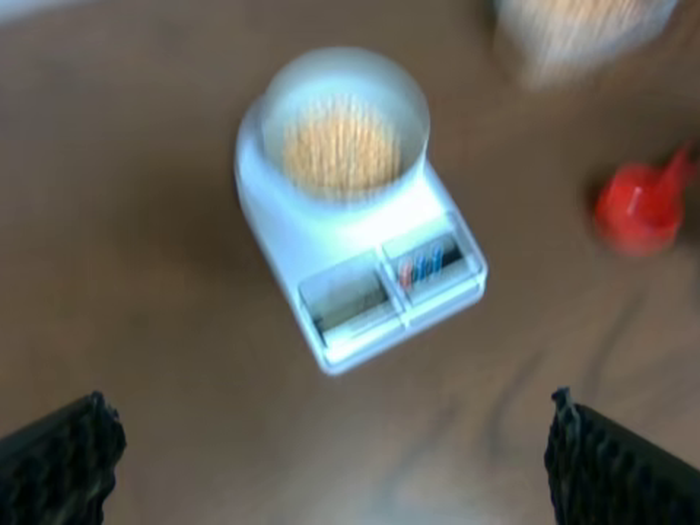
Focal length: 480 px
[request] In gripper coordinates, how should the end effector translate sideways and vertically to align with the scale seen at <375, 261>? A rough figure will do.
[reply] The alignment correction needed for the scale seen at <375, 261> in the tool frame is 3 cm to the right and 9 cm down.
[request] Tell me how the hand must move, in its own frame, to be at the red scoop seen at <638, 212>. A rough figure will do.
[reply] Shift 26 cm to the right, 7 cm down and 32 cm forward.
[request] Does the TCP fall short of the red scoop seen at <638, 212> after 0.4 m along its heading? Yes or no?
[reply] No.
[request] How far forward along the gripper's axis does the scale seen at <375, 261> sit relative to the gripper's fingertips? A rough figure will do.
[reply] The scale seen at <375, 261> is 27 cm ahead.
